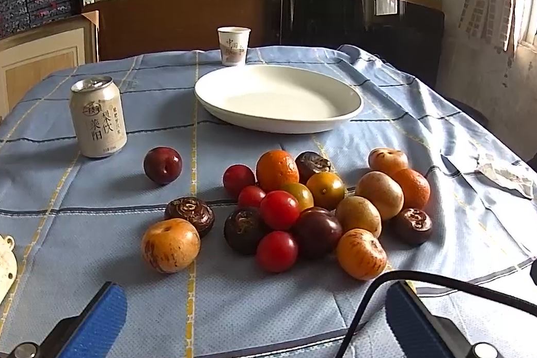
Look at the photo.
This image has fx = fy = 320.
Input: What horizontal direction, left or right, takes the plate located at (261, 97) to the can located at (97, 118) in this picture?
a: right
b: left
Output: b
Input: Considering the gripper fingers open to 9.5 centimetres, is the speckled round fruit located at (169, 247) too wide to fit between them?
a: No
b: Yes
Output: a
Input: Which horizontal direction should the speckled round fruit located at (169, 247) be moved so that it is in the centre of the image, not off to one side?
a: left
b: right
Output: b
